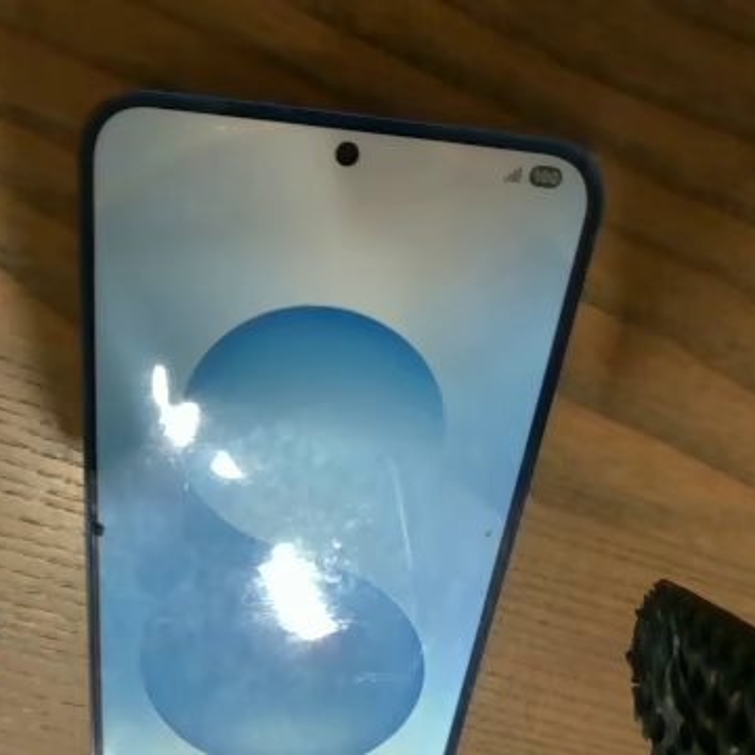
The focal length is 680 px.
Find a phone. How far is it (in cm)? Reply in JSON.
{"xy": [334, 265], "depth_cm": 10.1}
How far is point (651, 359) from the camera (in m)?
0.118
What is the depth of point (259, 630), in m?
0.128
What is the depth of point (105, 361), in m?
0.106
